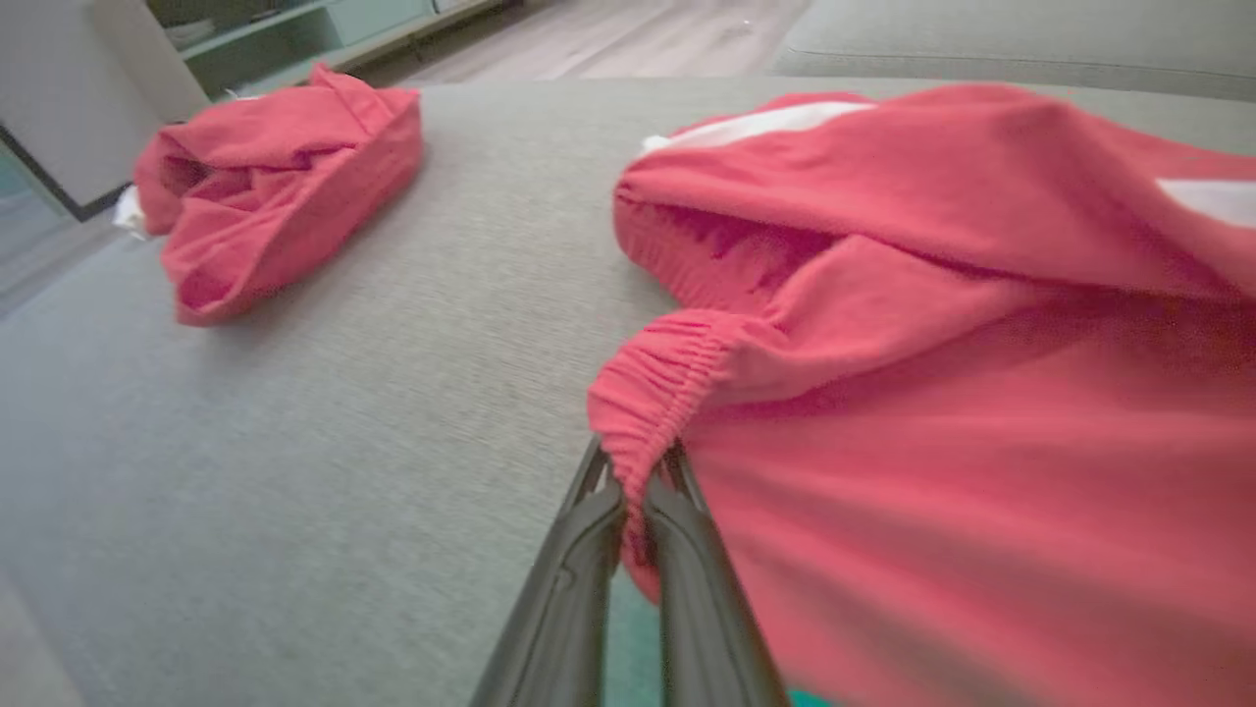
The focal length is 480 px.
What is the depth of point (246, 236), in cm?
20.9
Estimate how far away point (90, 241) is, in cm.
135.0
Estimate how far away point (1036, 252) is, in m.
0.11
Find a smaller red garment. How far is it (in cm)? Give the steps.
Pixel: (263, 178)
Opposite edges: (169, 235), (419, 123)
Size in the image = √((419 − 169)² + (235 − 123)²) = 274 px
Physical size ≈ 14.0 cm
Depth = focal length × physical size ÷ size in the image = 480 × 14.0 ÷ 274 = 24.5 cm
